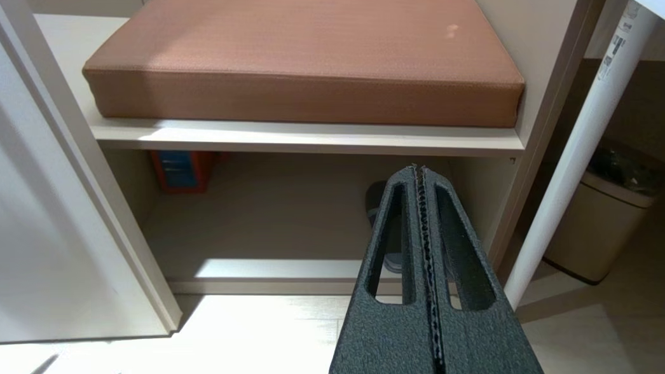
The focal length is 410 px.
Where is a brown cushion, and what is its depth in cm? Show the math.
Location: (236, 49)
Edge pixels: (101, 46), (509, 57)
Apparent size = √((509 - 101)² + (57 - 46)²) = 408 px
Actual size ≈ 66.2 cm
Distance from the camera = focal length × actual size / apparent size = 410 × 66.2 / 408 = 66.5 cm
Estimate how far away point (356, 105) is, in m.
0.658
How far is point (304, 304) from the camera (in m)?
0.908
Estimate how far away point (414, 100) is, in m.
0.657
